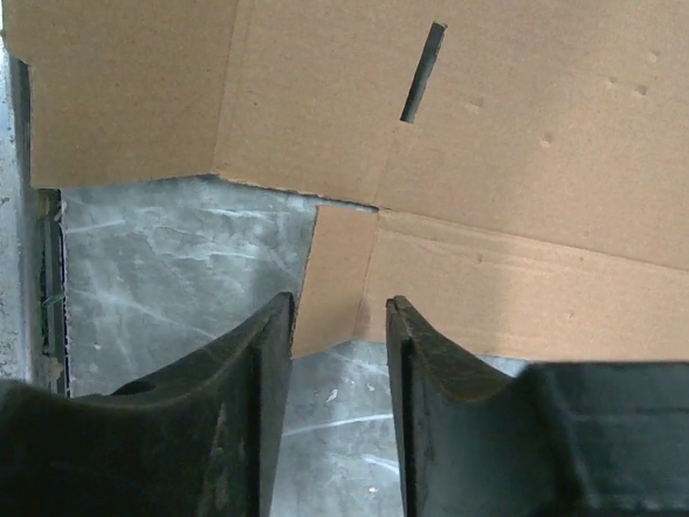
**What distance is the spot at pixel 627,344 from the camera at in centimetres?**
19.8 cm.

**I need the depth offset of the spot at pixel 397,262 relative to the spot at pixel 260,449, please. Give it in centimetres.**
6.3 cm.

**What distance is the spot at pixel 378,250 from the camera at in centimetres?**
16.4 cm.

**Now find how far the spot at pixel 123,275 is from the spot at pixel 397,262. Give it in centimetres.**
9.2 cm.

**how about the spot at pixel 421,194, is it farther than 39 cm from the camera
Yes or no?**
No.

**Tell me the distance between the camera and the spot at pixel 400,253. Give it in centimetres.**
16.6 cm.

**What distance is the spot at pixel 123,275 from the camera at in centimetres?**
15.1 cm.

